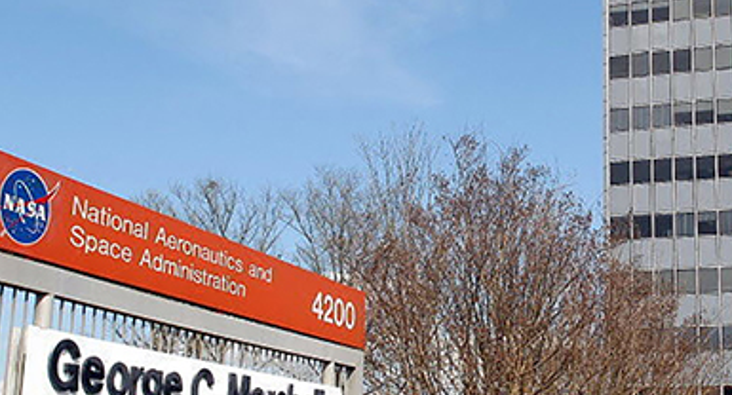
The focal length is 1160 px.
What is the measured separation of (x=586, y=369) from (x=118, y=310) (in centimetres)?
1844

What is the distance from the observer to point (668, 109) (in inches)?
2478

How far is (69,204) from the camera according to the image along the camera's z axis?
10630mm

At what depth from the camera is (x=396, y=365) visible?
88.7 feet

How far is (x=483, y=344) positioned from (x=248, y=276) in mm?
9655

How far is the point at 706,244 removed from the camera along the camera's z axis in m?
60.1

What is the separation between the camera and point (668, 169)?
204ft

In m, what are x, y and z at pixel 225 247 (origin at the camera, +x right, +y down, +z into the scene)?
(-1.53, 0.56, 13.01)

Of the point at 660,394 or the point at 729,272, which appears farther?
the point at 729,272

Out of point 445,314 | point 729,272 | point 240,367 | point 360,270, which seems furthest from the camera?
point 729,272

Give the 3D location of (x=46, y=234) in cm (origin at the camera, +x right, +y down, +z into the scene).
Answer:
(-271, 32, 1030)

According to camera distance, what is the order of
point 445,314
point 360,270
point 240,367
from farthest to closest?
point 360,270 > point 445,314 > point 240,367

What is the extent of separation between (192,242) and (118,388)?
1924 millimetres

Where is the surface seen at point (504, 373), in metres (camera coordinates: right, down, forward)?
(2.64, 3.35, 21.91)

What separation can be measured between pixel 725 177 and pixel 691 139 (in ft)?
9.55

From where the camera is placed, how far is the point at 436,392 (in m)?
22.3

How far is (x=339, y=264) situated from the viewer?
126 ft

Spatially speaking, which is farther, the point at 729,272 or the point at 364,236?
the point at 729,272

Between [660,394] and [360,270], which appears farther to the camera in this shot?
[660,394]

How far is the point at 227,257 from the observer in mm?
13050

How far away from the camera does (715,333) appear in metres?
57.5

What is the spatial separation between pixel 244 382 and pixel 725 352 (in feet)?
141

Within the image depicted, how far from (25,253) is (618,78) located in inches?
2266
